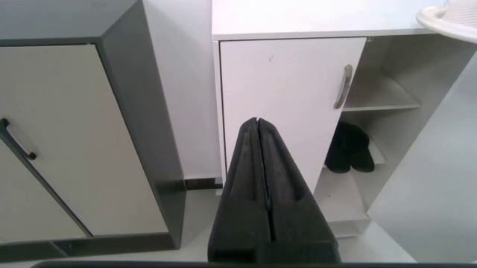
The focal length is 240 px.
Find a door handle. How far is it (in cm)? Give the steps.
Location: (348, 68)
Opposite edges: (338, 108), (351, 64)
Apparent size = sqrt((351 - 338)**2 + (108 - 64)**2) = 46 px
Real size ~ 8.3 cm
Depth = focal length * real size / apparent size = 240 * 8.3 / 46 = 43.3 cm
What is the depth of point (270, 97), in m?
0.430
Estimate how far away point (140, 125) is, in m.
0.497
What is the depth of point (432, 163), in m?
0.528
